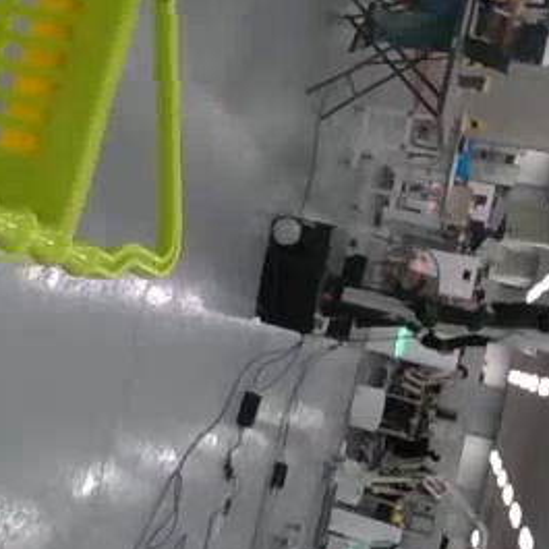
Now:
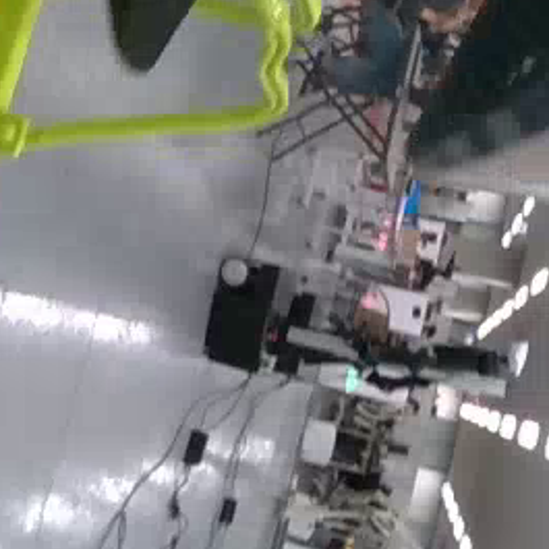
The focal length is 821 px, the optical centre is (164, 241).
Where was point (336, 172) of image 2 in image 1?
[384, 133]
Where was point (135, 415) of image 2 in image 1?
[190, 375]
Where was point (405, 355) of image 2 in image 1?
[462, 314]
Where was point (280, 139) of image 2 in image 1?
[329, 97]
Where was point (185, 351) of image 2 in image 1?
[238, 312]
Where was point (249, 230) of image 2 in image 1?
[298, 192]
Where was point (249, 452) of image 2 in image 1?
[300, 416]
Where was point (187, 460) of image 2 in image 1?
[240, 423]
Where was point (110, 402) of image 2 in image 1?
[166, 362]
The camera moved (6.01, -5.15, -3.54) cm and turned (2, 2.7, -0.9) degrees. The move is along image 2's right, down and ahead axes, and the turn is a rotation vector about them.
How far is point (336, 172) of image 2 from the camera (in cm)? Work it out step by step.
In image 1: (384, 133)
Lens distortion: small
Corrected for the turn = (384, 133) rotated by (-2, -2.7, 0.9) degrees = (344, 166)
Parallax in x = 344 - 336 = 8 px, too small to triangulate
Estimated depth ~ 710.2 cm
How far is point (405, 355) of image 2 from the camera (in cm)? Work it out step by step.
In image 1: (462, 314)
Lens distortion: small
Corrected for the turn = (462, 314) rotated by (-2, -2.7, 0.9) degrees = (419, 346)
Parallax in x = 419 - 405 = 14 px
Pixels from centre = 419 - 164 = 255 px
Depth = (focal length * move right - pixels from centre * move ahead) / parallax = (821 * 6.01 - 255 * (-3.54)) / 14 = (4934.21 - (-902.7)) / 14 = 5836.91 / 14 = 416.9 cm
